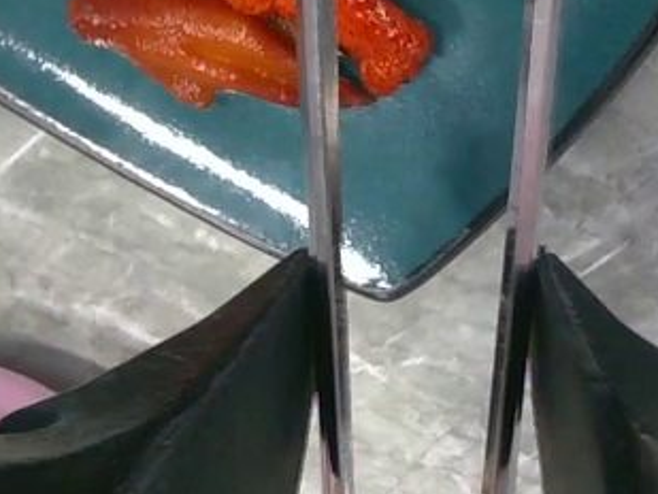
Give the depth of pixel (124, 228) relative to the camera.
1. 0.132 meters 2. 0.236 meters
2
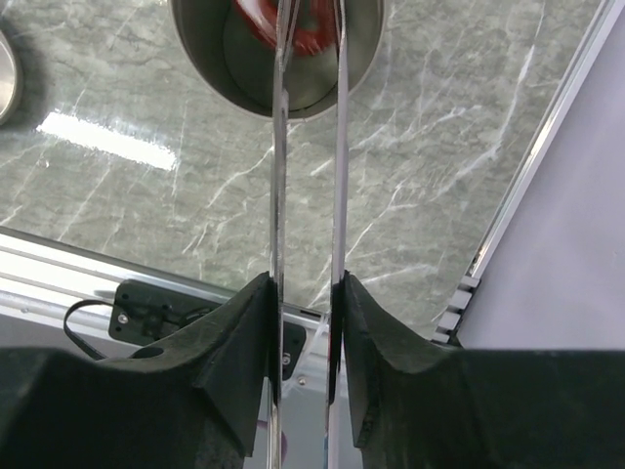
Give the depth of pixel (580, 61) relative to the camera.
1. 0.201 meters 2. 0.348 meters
2
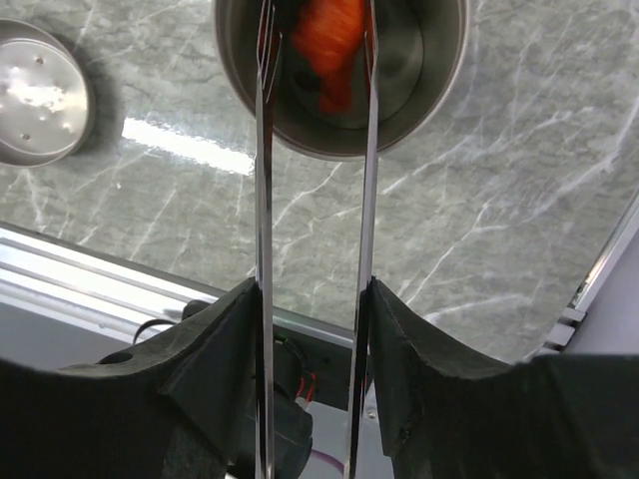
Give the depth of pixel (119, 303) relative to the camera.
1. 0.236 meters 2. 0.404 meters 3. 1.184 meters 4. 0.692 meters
2
